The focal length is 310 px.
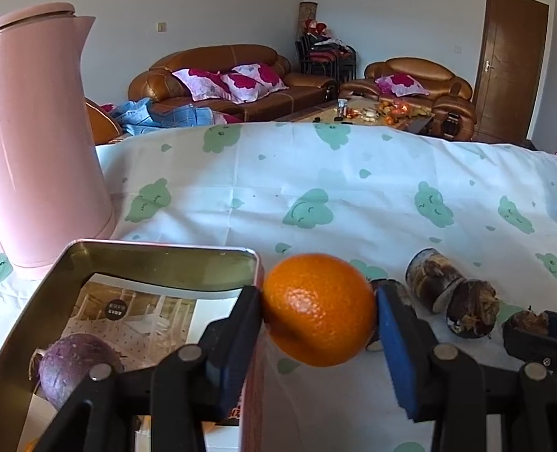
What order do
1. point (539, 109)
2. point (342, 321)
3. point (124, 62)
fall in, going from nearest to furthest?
point (342, 321)
point (124, 62)
point (539, 109)

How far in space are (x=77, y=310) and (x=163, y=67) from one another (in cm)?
261.6

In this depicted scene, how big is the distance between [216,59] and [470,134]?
8.680 feet

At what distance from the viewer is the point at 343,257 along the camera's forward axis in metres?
0.259

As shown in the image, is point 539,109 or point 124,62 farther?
point 539,109

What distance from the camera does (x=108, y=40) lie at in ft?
6.225

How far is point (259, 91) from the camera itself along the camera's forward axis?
254.4cm

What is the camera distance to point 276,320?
110 millimetres

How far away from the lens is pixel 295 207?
323mm

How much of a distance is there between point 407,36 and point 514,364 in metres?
4.353

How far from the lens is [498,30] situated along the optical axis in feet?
8.670

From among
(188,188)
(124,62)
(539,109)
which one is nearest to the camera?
(188,188)

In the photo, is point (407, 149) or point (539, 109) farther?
point (539, 109)

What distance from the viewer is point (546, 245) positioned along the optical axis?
0.260 metres

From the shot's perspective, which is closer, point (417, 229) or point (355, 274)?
point (355, 274)

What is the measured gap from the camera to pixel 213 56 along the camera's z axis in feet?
8.549

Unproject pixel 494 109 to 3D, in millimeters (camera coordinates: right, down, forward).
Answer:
(2824, -1547, 3194)

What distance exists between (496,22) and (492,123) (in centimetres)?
141.7

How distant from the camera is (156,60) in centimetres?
236.7

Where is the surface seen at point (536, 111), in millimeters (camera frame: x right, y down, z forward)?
(3367, -1518, 2855)

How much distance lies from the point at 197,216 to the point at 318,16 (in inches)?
182.68

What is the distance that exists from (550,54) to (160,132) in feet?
15.013

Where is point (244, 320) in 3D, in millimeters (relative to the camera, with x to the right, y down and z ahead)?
(-11, 30, 97)
